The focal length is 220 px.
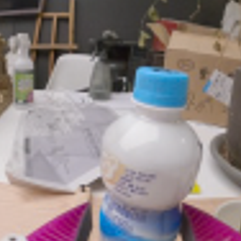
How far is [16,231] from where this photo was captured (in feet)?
0.762

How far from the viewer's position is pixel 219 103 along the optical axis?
0.632 metres

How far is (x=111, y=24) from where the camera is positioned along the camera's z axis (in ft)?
7.233

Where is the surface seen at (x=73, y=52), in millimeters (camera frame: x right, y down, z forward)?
(-509, -715, 2262)

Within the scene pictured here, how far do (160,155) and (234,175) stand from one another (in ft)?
0.981

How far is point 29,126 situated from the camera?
50.8 centimetres

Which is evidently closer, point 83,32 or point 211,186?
point 211,186

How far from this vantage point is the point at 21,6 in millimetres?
1975

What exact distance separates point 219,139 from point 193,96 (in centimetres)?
22.2

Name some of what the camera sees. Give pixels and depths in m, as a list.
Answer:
- wooden easel (57,32): 2.181 m

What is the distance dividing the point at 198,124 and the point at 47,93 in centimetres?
54.5

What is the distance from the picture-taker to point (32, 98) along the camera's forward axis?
2.209ft

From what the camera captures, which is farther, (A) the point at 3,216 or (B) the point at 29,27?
(B) the point at 29,27

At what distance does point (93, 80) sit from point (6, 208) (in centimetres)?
57.9

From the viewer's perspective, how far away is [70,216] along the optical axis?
4.99 inches

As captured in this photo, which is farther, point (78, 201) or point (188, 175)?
point (78, 201)

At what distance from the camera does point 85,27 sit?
218.8 centimetres

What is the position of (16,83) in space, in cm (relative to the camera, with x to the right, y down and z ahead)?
(-31.8, -11.2, 62.5)
